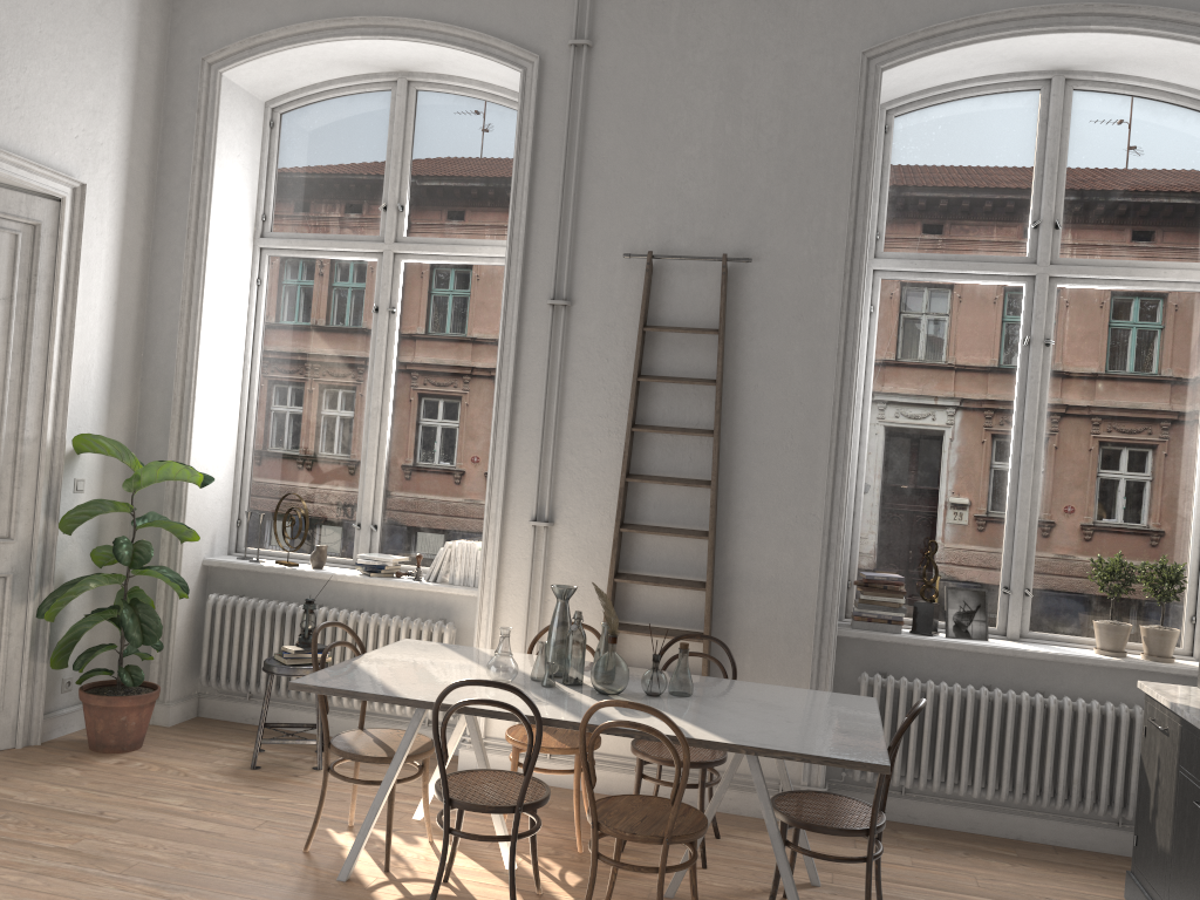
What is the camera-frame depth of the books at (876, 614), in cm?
540.0
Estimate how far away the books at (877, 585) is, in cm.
541.2
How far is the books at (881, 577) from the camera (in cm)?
542.0
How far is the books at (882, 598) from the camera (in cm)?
541.3
